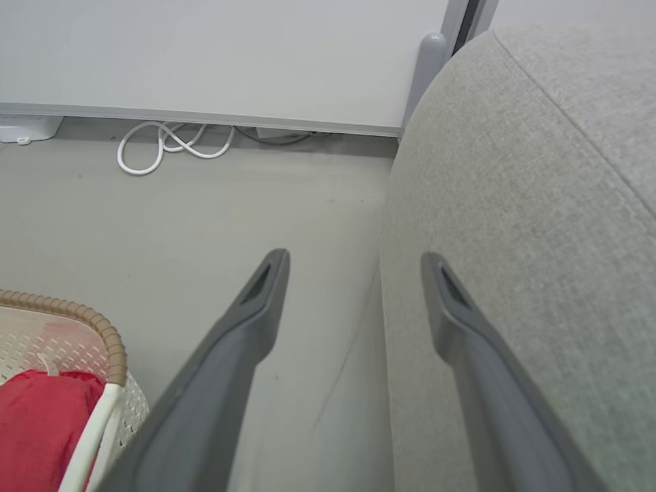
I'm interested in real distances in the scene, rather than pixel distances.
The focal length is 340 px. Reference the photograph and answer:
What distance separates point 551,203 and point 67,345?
1.164 feet

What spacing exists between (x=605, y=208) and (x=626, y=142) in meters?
0.032

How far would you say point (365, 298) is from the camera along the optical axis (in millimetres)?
461

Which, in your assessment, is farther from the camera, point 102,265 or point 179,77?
point 179,77

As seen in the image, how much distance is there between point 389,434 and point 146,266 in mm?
379

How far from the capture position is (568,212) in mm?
112

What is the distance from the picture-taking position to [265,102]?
0.575m

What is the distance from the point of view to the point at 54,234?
50.4cm

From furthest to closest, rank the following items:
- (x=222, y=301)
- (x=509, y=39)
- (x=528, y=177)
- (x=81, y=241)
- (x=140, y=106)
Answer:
(x=140, y=106) → (x=81, y=241) → (x=222, y=301) → (x=509, y=39) → (x=528, y=177)

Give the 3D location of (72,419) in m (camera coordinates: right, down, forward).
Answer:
(-0.171, 0.116, 0.231)

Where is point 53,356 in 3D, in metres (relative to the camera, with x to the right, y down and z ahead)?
(-0.238, 0.096, 0.302)

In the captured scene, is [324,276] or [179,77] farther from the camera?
[179,77]

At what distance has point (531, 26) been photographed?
207 millimetres

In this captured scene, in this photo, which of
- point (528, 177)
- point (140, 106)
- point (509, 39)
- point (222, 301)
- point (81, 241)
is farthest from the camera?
point (140, 106)

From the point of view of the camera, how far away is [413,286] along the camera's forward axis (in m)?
0.217

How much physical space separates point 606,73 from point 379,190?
1.531 ft

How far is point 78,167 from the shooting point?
0.600 meters

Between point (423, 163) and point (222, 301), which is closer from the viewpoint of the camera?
point (423, 163)

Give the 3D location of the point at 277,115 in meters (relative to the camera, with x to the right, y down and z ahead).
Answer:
(-0.088, -0.229, 0.591)

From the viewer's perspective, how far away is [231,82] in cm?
54.9

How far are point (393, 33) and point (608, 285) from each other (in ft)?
1.692

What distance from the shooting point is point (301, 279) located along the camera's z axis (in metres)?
0.476

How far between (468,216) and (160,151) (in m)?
0.626
